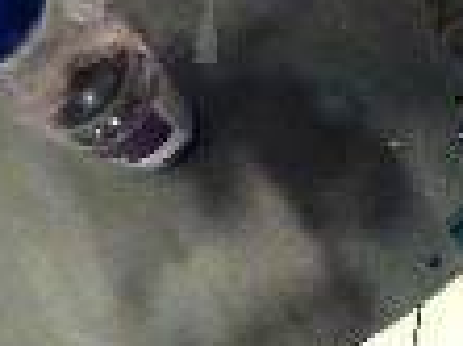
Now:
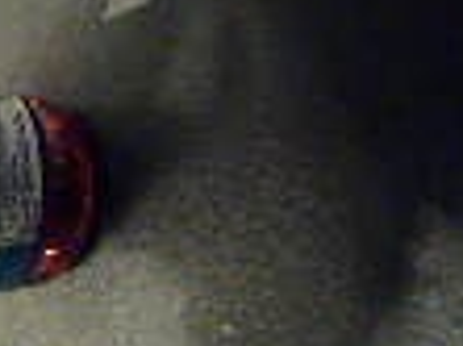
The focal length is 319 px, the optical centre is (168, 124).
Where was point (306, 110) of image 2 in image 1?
[274, 105]
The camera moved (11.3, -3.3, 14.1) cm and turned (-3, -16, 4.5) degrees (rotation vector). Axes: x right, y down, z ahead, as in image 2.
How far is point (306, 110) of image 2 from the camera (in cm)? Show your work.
In image 1: (274, 105)
Lens distortion: too large to triangulate
Depth ≈ 7.1 cm
